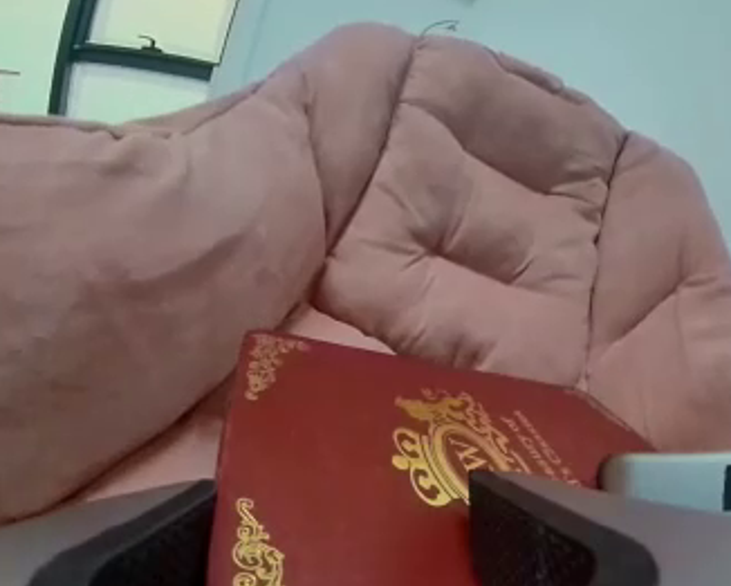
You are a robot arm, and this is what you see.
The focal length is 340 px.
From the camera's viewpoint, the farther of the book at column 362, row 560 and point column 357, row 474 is point column 357, row 474.
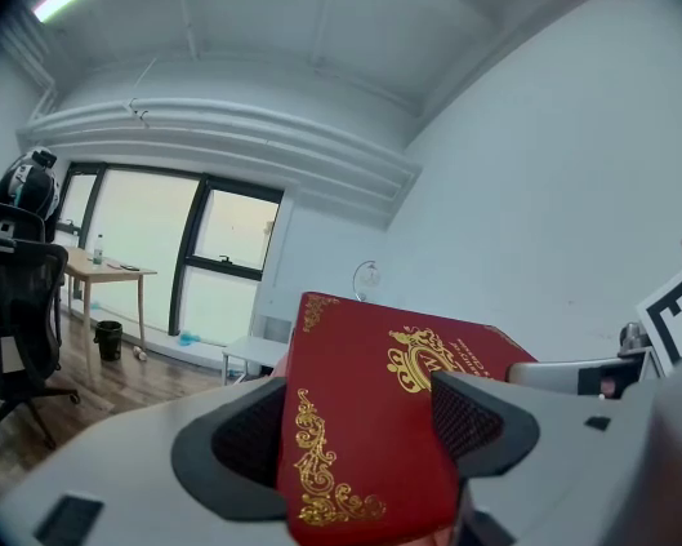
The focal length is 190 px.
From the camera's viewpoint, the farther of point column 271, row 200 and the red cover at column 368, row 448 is point column 271, row 200.
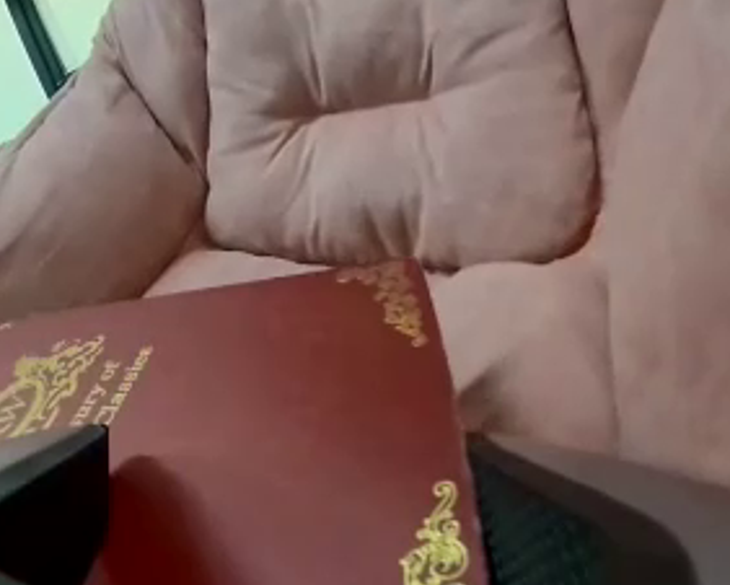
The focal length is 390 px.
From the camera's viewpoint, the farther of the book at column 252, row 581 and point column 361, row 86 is point column 361, row 86.
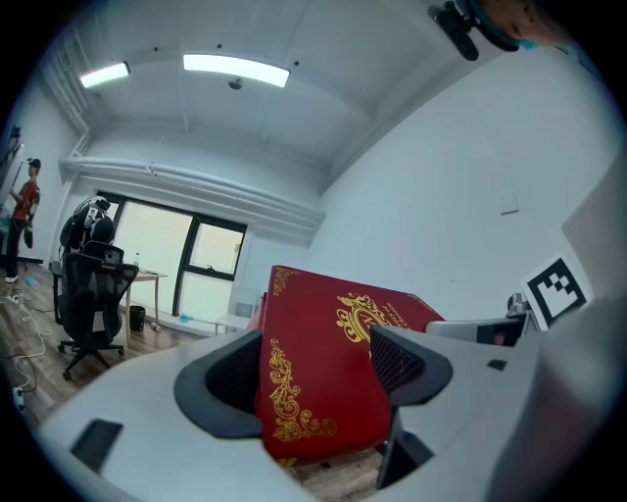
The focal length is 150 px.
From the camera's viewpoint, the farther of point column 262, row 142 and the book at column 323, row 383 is point column 262, row 142.
